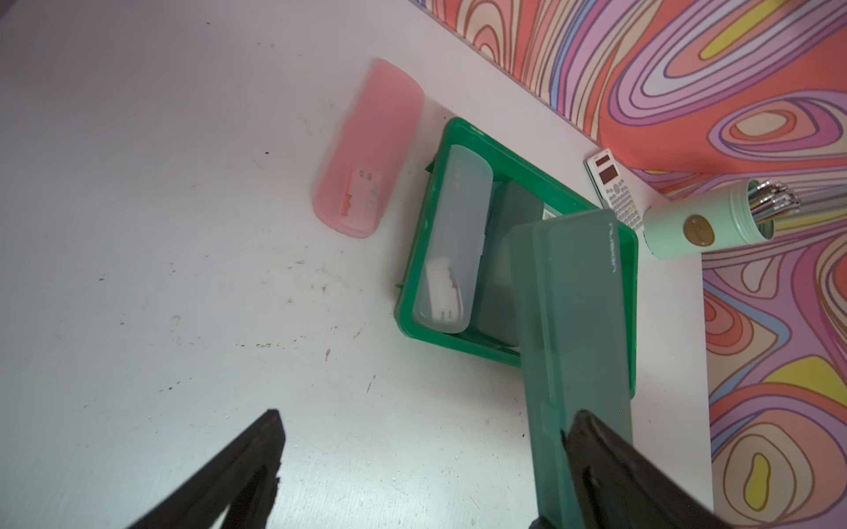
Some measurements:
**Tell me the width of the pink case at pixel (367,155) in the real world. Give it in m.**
0.080 meters

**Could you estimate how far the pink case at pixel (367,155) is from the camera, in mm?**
341 millimeters

